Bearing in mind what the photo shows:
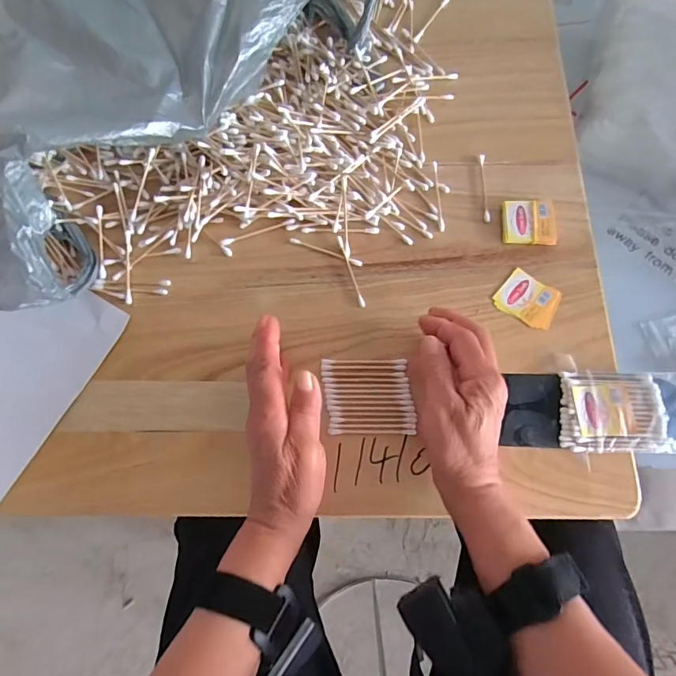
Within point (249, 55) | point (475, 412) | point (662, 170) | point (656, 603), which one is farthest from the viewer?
point (656, 603)

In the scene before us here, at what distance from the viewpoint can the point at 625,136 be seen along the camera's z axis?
0.461 metres

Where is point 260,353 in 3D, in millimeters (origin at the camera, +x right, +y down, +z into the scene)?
(-57, 11, 331)

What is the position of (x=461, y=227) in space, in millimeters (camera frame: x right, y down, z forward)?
(115, -102, 417)

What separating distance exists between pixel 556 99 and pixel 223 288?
378 millimetres

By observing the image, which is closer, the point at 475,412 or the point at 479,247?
the point at 475,412

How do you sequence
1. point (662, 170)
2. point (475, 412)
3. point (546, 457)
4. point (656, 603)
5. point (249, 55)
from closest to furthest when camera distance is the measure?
point (475, 412)
point (546, 457)
point (249, 55)
point (662, 170)
point (656, 603)

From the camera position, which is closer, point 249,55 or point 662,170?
point 249,55

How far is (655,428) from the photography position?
35.2 centimetres

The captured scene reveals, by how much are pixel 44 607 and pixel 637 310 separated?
104.0 centimetres

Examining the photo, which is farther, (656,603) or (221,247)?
(656,603)

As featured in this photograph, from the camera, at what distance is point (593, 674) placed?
22.3 cm

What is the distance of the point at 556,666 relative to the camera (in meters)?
0.231

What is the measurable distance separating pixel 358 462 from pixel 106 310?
259mm

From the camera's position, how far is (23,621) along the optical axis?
2.653ft

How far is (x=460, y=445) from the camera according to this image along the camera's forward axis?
294 mm

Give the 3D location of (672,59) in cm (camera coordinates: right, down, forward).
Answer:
(33.1, -27.6, 44.5)

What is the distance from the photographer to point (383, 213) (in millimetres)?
418

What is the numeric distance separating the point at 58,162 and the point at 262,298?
256 mm

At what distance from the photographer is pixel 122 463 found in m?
0.364

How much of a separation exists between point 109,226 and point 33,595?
777 mm

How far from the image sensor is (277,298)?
0.403 m

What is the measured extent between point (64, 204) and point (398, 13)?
40.2cm
